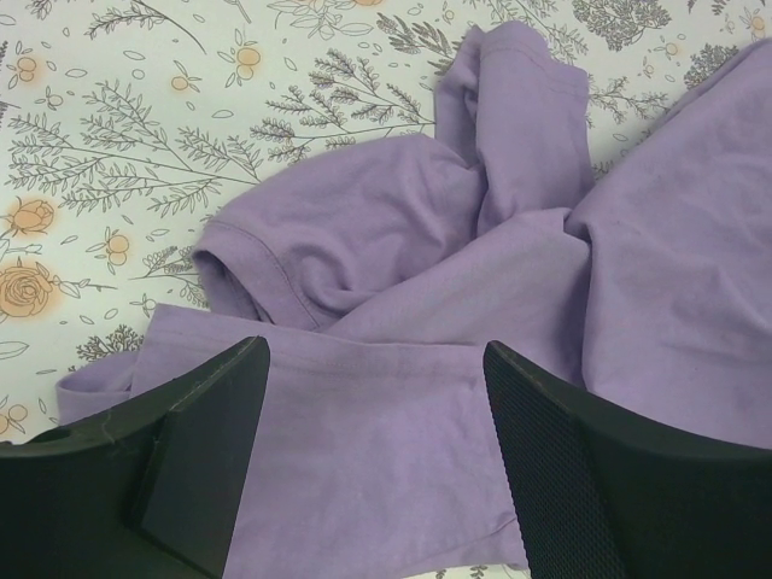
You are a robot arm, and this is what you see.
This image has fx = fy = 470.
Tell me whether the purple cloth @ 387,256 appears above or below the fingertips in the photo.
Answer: above
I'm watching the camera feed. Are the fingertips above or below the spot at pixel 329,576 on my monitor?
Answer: above
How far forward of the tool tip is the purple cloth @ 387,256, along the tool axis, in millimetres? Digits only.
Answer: 110
